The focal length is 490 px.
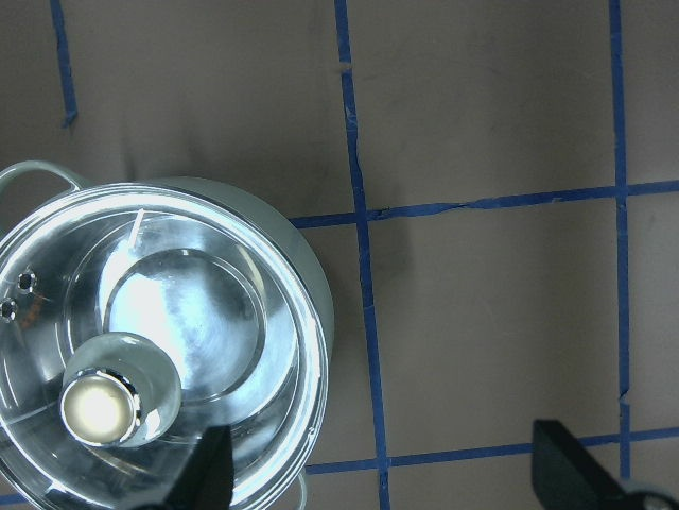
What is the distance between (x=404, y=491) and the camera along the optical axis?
0.474m

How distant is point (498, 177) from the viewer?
17.22 inches

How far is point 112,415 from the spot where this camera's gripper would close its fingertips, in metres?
0.166

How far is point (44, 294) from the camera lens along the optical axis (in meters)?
0.356

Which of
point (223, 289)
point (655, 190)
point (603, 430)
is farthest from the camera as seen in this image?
point (603, 430)

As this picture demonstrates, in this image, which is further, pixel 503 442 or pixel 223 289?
pixel 503 442

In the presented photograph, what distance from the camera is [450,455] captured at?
1.541ft

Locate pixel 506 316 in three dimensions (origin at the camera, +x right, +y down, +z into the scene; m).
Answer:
(0.148, 0.059, 0.453)

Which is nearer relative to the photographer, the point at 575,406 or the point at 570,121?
the point at 570,121

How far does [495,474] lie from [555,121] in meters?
0.334

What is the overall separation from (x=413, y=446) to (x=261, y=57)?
381mm

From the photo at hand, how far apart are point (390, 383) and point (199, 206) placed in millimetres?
252

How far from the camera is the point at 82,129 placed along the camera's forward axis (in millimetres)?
428

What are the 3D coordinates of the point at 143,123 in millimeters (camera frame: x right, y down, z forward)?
(-177, -112, 428)

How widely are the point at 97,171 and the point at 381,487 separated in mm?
394

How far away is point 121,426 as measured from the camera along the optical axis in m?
0.257

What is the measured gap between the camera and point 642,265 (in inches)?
17.68

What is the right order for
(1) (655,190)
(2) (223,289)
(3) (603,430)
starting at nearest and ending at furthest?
(2) (223,289)
(1) (655,190)
(3) (603,430)

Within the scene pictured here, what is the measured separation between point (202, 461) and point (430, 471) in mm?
401

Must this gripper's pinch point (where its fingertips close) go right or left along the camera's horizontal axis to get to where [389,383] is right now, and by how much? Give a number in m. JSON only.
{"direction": "right", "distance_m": 0.030}

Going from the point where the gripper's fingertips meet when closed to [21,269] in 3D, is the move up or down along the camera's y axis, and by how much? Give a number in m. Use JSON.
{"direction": "up", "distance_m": 0.048}

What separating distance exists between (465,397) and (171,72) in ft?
1.297

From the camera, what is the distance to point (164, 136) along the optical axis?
43.0cm

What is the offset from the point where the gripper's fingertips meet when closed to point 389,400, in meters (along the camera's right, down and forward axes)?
(0.031, 0.080, 0.302)

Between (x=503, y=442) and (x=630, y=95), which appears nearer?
(x=630, y=95)

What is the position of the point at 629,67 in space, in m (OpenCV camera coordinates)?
(0.248, -0.161, 0.427)

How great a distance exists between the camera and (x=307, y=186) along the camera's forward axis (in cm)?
43.6
